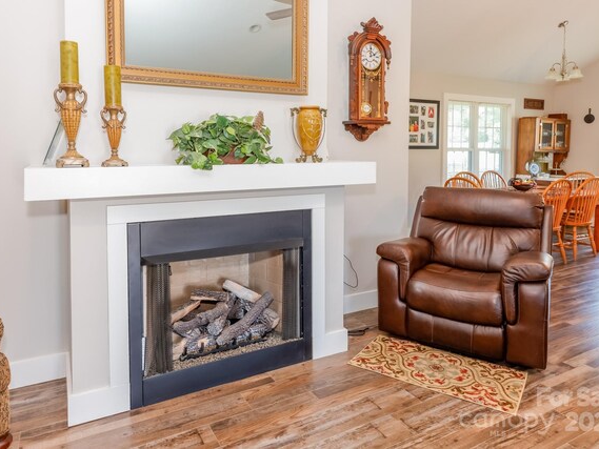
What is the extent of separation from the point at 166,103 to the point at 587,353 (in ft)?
9.21

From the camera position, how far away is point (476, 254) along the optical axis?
337 cm

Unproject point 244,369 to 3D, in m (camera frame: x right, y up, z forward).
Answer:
(-0.29, -0.78, 2.82)

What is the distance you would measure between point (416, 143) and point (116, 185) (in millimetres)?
5065

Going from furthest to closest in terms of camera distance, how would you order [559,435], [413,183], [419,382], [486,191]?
1. [413,183]
2. [486,191]
3. [419,382]
4. [559,435]

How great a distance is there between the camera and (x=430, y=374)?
283 centimetres

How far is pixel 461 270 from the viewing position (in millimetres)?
3346

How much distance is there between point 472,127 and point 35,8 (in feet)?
20.1

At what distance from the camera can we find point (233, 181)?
257 centimetres

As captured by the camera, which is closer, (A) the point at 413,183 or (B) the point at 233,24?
(B) the point at 233,24

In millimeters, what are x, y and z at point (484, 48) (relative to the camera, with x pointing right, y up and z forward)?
(2342, 2221, 6550)

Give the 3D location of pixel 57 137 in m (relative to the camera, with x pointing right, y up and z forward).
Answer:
(-1.16, 0.42, 2.52)

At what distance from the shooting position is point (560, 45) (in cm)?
706

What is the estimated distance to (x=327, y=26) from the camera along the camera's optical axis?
3.44 metres

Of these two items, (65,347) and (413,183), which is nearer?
(65,347)

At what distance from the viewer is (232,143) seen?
2.62m

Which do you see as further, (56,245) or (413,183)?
(413,183)

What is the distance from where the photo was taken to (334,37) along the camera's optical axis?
361cm

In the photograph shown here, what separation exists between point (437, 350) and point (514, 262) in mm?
736

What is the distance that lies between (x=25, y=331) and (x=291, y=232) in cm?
148

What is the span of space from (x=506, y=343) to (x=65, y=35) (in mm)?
2725

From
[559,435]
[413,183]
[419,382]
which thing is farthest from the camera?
[413,183]

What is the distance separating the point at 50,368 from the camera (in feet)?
9.23
